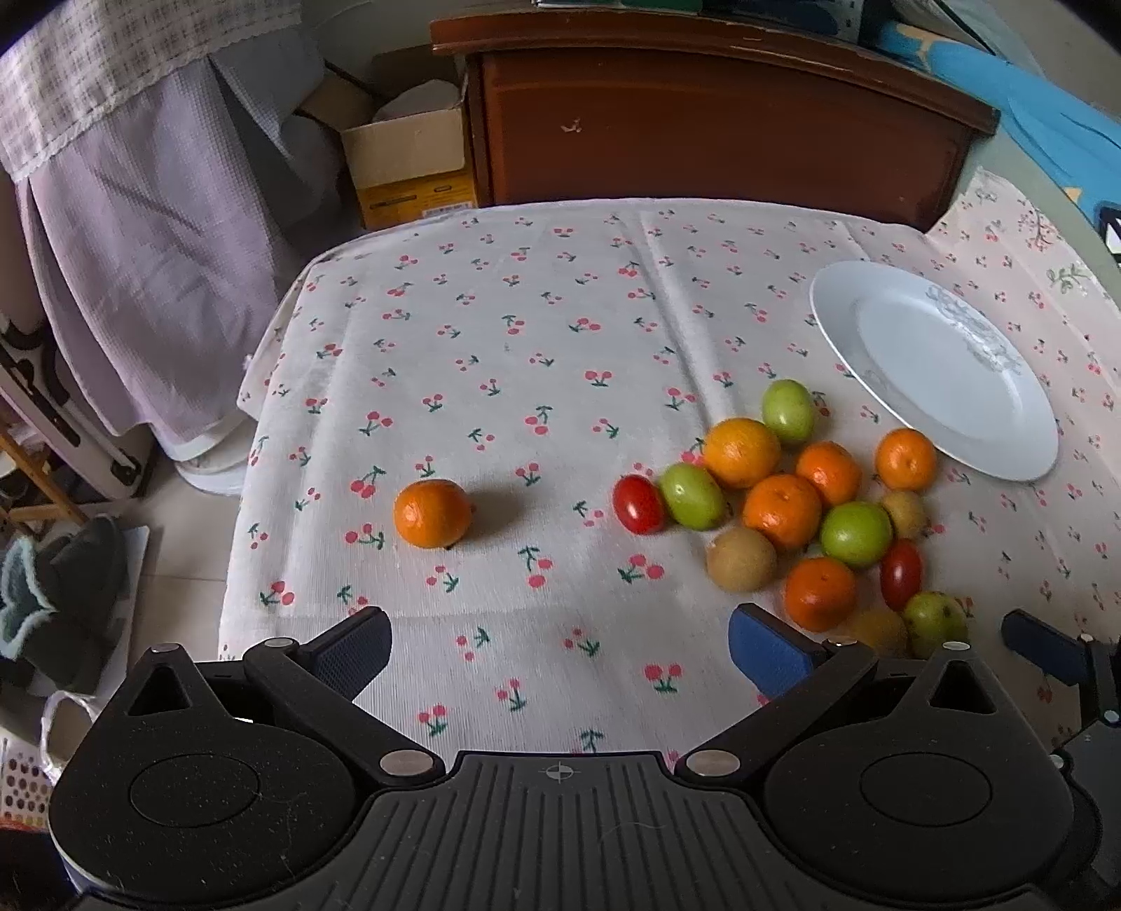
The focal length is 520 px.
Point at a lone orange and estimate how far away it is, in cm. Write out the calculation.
Location: (433, 514)
Opposite edges: (392, 514), (472, 514)
Span in the image = 472 - 392 = 80 px
Physical span ≈ 3.2 cm
Distance from the camera = focal length * physical span / span in the image = 520 * 3.2 / 80 = 20.8 cm
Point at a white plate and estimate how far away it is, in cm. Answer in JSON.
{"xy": [876, 393], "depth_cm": 24.4}
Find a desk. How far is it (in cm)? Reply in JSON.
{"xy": [491, 351], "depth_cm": 28.5}
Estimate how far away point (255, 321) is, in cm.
46.0
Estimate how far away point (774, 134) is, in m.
0.33
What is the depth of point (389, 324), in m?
0.30
